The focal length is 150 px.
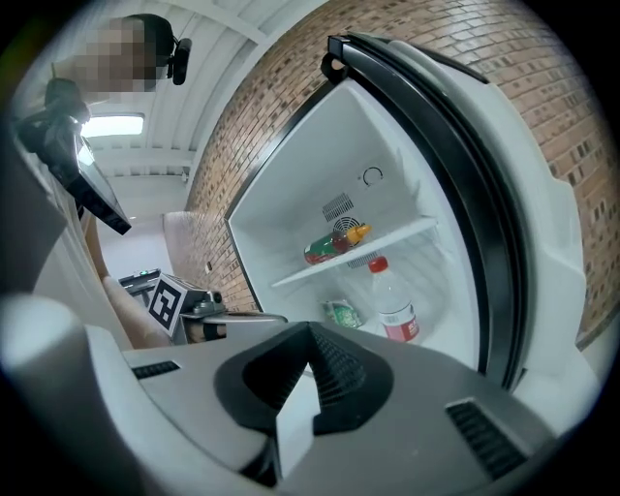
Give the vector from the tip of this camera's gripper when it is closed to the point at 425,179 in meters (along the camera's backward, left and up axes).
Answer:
(-0.001, -0.116, 0.115)

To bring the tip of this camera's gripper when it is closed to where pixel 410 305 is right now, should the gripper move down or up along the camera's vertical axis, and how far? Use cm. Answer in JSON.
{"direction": "down", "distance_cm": 4.3}

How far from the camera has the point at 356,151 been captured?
0.256 metres

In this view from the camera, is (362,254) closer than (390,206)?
Yes

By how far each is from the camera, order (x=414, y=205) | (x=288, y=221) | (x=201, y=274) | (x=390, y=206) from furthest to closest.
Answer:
(x=201, y=274), (x=288, y=221), (x=390, y=206), (x=414, y=205)

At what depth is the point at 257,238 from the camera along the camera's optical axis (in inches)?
14.95

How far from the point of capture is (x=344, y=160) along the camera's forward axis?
0.917 ft

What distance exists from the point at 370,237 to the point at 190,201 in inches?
85.38

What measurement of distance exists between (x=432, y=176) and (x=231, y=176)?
44.18 inches

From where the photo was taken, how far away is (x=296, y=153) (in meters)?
0.217

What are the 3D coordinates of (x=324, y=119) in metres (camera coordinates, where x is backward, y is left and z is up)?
(-0.165, -0.022, 0.176)

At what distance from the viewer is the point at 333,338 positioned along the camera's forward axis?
0.080 m

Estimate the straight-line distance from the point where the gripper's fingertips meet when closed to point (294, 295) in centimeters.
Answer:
30.2

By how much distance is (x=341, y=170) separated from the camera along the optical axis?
31.6 cm

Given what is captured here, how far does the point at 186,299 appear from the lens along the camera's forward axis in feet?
0.468

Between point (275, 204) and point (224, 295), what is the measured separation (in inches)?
55.84

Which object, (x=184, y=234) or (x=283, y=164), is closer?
(x=283, y=164)

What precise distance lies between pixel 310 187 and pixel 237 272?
97.5cm

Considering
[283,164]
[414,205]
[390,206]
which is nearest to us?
[283,164]

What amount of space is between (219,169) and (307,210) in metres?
1.049

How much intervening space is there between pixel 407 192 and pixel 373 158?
0.348ft

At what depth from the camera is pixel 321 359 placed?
0.085 metres

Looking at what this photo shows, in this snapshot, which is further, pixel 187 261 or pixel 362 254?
pixel 187 261

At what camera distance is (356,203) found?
34.5 cm

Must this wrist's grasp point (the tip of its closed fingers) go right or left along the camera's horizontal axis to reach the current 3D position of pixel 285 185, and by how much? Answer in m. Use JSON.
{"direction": "left", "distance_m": 0.042}

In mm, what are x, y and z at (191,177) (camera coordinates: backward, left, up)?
(-1430, 1446, 853)

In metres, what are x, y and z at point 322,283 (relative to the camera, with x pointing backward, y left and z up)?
(-0.458, -0.044, -0.117)
